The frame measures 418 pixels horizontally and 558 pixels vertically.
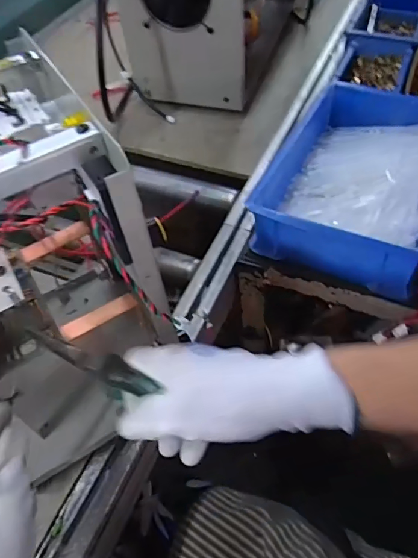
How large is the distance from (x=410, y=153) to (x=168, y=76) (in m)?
0.414

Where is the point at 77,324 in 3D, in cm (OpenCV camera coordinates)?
(-11.8, 4.0, 40.4)

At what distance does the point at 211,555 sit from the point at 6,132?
509mm

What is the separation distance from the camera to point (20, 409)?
0.455 m

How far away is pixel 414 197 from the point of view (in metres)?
0.540

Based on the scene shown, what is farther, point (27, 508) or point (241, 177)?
point (241, 177)

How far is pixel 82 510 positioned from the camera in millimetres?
429

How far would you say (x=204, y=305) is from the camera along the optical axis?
0.548 metres

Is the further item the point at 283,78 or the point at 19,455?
the point at 283,78

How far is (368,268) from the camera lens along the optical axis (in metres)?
0.495

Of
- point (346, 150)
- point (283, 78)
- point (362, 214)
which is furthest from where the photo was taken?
point (283, 78)

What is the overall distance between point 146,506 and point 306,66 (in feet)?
2.807

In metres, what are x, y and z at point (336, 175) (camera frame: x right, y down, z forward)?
(0.170, -0.140, 0.591)

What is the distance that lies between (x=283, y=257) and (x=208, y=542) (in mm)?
355

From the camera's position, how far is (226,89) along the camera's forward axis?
2.427 feet

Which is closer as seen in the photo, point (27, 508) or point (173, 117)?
point (27, 508)

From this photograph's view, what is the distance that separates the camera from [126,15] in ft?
2.293

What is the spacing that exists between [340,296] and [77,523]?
370mm

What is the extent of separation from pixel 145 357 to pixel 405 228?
35.5 cm

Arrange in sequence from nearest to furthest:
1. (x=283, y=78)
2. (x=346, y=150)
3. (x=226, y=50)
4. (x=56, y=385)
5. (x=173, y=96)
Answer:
1. (x=56, y=385)
2. (x=346, y=150)
3. (x=226, y=50)
4. (x=173, y=96)
5. (x=283, y=78)

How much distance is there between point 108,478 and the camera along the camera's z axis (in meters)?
0.444

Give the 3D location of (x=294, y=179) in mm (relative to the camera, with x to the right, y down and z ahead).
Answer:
(118, -137, 605)

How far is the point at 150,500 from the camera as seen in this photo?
1.962 feet
